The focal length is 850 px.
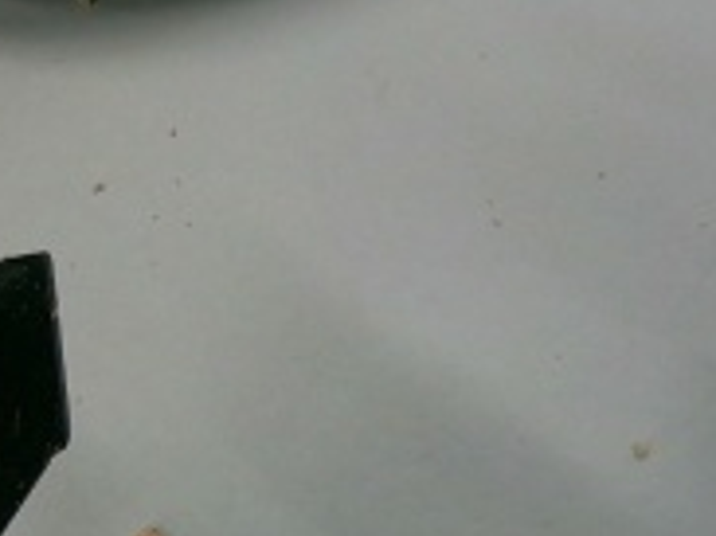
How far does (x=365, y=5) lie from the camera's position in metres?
0.171

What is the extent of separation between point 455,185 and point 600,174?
24 millimetres

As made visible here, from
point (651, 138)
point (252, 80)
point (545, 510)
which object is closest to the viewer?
point (545, 510)

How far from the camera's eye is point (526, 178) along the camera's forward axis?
14.2 centimetres

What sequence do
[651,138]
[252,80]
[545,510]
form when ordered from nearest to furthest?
[545,510] → [651,138] → [252,80]

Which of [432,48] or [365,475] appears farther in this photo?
[432,48]

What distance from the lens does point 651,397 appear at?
0.395 ft

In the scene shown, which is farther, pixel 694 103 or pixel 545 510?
pixel 694 103

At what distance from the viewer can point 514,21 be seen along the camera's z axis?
161mm

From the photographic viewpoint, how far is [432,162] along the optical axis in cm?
14.8

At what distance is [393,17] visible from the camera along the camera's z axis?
0.550 ft

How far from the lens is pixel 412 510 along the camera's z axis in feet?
0.389

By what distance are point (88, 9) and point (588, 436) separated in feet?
0.454

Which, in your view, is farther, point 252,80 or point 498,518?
point 252,80

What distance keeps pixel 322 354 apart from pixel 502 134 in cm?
5.0

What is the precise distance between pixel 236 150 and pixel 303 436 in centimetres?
5.7

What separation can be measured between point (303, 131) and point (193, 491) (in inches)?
2.61

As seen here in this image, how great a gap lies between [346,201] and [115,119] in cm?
5.2

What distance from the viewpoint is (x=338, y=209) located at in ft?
0.480

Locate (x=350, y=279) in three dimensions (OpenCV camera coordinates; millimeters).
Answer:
(-1, 2, 139)

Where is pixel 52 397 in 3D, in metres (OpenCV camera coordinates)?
(-0.030, 0.013, 0.086)

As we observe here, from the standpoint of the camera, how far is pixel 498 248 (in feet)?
0.449

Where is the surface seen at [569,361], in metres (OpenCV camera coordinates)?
(0.031, 0.014, 0.125)
